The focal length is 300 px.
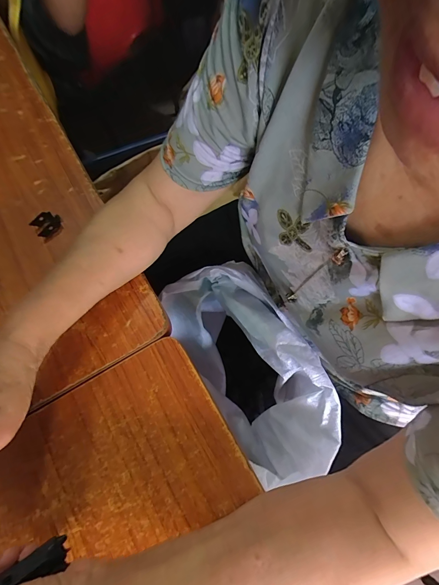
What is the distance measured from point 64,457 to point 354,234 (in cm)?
32.4

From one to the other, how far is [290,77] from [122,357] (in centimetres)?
28.5

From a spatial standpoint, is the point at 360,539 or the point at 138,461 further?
the point at 138,461

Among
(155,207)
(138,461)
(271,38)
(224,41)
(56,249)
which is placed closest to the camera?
(271,38)

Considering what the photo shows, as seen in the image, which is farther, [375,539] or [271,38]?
[375,539]

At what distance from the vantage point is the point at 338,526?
0.22 meters

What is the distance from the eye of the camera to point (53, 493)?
274 mm

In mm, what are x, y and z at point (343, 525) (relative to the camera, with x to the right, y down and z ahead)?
(94, 177, 224)

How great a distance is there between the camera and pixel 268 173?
253 mm

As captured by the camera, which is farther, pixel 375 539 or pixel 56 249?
pixel 56 249

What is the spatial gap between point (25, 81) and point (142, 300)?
45.0cm

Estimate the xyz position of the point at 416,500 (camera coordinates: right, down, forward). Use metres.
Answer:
(0.148, 0.156, 0.222)

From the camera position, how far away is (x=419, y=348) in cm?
19.5

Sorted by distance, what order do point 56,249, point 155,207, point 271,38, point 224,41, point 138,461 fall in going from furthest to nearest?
point 56,249, point 155,207, point 138,461, point 224,41, point 271,38

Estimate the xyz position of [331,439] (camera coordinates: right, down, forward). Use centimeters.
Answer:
(14.3, 18.7, 37.7)

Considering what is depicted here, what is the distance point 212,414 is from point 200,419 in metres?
0.01

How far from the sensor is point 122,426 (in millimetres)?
292

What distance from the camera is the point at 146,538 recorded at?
0.26 meters

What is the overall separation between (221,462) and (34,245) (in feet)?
1.09

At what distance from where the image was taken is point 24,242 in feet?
1.22

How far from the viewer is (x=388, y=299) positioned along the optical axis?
7.93 inches

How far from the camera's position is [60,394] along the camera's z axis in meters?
0.30

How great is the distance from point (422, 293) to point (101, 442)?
300 millimetres
